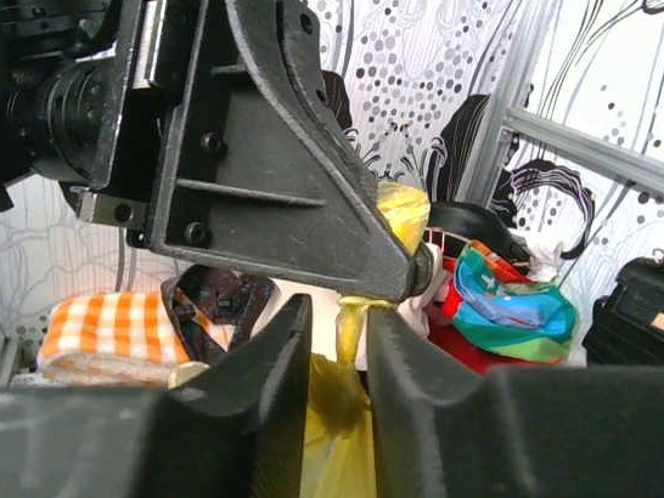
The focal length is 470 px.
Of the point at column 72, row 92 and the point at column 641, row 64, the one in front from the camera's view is the point at column 72, row 92.
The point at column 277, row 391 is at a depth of 0.08 metres.
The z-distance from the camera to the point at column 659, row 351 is 0.51 metres.
